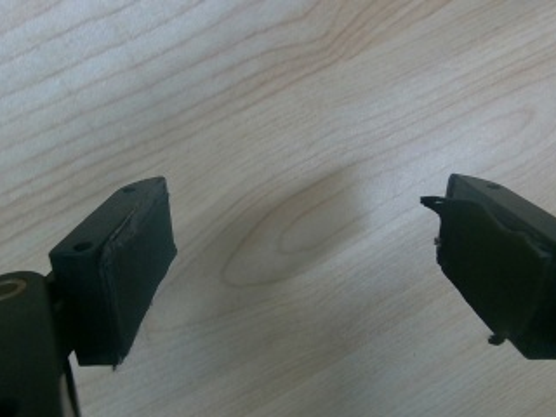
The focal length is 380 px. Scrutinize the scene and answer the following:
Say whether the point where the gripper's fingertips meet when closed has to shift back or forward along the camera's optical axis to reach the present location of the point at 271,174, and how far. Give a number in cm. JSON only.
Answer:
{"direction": "forward", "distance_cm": 1.9}

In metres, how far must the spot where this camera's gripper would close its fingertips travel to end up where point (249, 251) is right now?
0.03

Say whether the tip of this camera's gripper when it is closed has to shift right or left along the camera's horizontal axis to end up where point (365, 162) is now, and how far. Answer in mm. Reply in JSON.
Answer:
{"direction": "right", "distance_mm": 24}

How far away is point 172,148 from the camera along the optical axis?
12.2 cm

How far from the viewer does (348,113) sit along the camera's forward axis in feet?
0.42

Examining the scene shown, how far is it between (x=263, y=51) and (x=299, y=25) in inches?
0.58

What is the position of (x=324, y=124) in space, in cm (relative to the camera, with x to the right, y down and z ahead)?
(1.5, -2.8, 12.7)

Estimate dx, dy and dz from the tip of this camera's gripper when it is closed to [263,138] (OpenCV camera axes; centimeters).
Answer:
(-1.1, -1.9, 1.7)

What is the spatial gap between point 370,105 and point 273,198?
0.151ft

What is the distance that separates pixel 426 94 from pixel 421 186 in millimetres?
32

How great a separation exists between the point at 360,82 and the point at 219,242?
72 millimetres

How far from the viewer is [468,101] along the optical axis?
0.434ft

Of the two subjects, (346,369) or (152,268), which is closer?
(152,268)

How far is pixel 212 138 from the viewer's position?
0.403ft

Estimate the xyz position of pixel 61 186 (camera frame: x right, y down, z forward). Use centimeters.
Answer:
(-6.8, -0.7, 11.9)

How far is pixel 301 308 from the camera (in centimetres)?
13.2

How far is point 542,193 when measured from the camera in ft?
0.46

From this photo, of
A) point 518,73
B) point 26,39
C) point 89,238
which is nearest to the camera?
point 89,238

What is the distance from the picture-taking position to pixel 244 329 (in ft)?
0.43

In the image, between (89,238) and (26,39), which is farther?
(26,39)

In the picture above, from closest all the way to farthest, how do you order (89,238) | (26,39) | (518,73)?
(89,238) < (26,39) < (518,73)

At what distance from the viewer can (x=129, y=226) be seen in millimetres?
79

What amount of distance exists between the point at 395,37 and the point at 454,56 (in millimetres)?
22

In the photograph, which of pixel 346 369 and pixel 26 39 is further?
pixel 346 369

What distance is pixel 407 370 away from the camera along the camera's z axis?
0.458 feet

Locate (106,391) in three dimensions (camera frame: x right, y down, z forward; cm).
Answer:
(-5.8, 6.2, 12.7)

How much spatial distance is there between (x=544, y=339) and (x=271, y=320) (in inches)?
3.18
